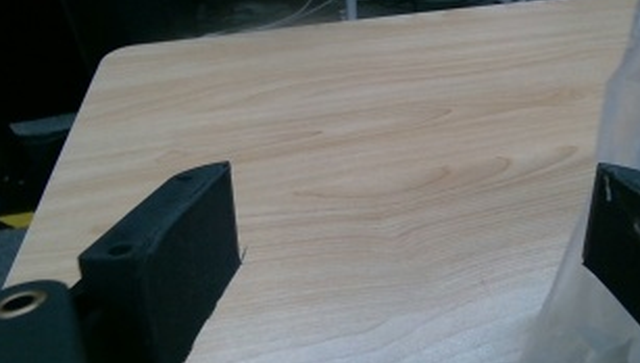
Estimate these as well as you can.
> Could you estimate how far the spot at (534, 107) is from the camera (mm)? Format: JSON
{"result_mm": 325}
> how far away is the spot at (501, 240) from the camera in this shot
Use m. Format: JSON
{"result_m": 0.241}
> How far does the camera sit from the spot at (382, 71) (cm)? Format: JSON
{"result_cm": 37.6}
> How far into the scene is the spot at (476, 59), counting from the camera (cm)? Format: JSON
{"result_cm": 38.0}
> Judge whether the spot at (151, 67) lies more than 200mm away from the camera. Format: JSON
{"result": true}
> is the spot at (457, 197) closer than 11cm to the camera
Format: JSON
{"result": false}
